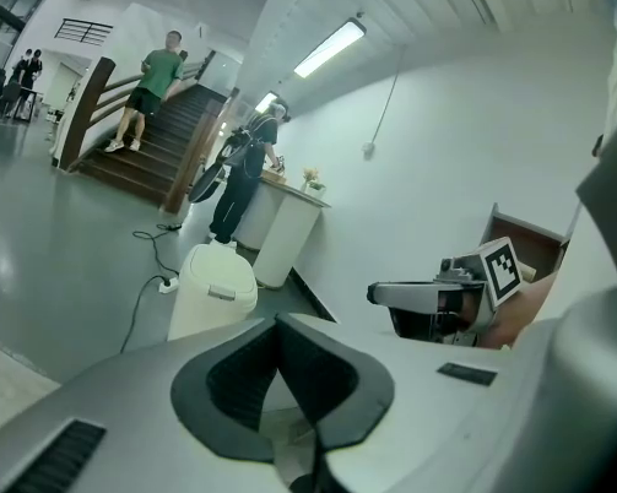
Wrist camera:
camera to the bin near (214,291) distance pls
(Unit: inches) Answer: 16.3
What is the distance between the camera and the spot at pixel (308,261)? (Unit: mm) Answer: 1755
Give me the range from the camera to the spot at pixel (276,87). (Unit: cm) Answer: 291.6
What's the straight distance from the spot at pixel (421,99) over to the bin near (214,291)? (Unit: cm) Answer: 181.2
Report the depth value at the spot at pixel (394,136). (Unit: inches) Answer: 50.5
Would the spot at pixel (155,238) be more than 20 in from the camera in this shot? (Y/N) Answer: Y
